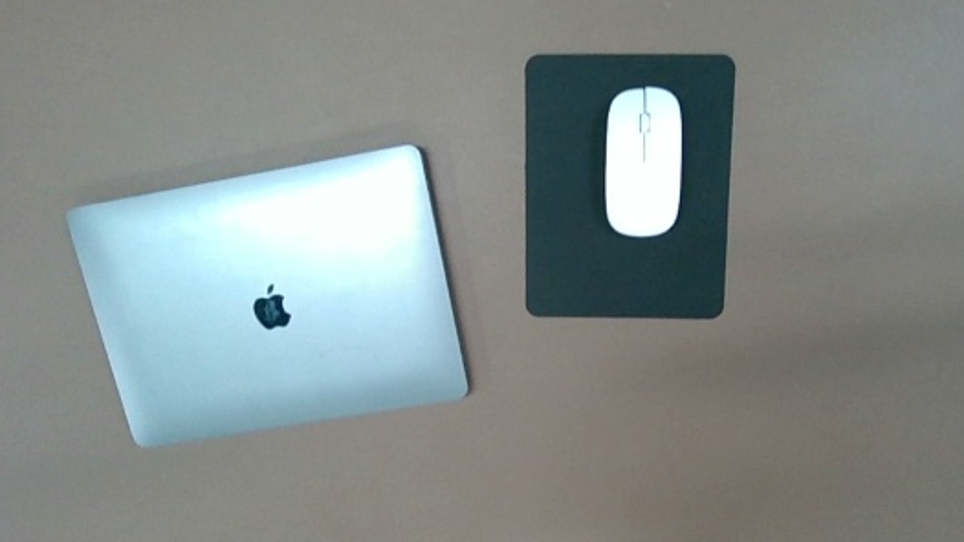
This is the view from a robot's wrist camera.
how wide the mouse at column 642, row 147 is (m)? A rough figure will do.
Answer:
roughly 0.06 m
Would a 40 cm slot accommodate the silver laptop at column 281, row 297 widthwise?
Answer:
Yes
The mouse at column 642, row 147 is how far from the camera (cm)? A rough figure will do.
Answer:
55 cm.
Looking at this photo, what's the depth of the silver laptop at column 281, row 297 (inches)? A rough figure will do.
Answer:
I'd say 23 in.
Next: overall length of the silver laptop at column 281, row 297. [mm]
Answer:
Around 306 mm long.
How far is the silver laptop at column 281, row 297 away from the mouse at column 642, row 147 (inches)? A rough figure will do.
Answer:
13 in
